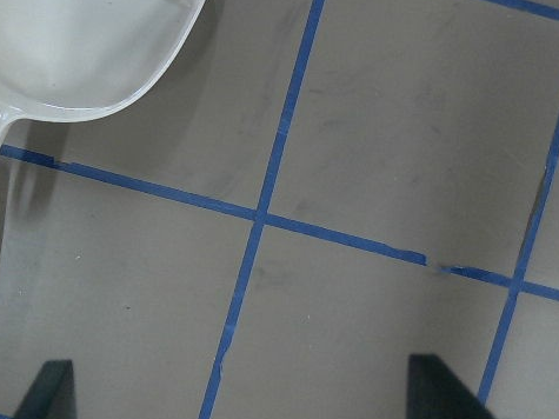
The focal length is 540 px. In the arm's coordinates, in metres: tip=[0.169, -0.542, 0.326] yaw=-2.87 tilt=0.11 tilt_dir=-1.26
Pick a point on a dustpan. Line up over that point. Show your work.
Dustpan: at (51, 25)
Spot straight below the gripper: (216, 243)
Offset right in the image ≈ -0.140 m
Offset up in the image ≈ 0.193 m
Image right, in the arm's axes = (cos(yaw), sin(yaw)) = (cos(-2.87), sin(-2.87)) = (-0.963, -0.268)
Image up, in the arm's axes = (-sin(yaw), cos(yaw)) = (0.268, -0.963)
Move = offset right × image right + offset up × image up = -0.140 × (-0.963, -0.268) + 0.193 × (0.268, -0.963) = (0.187, -0.148) m
Goal = tip + move = (0.169, -0.542) + (0.187, -0.148) = (0.356, -0.690) m
Length of the move = √(0.187² + (-0.148)²) = 0.238 m
Lined up before the move (within 0.02 m)? 0.238 ≥ 0.02, so no
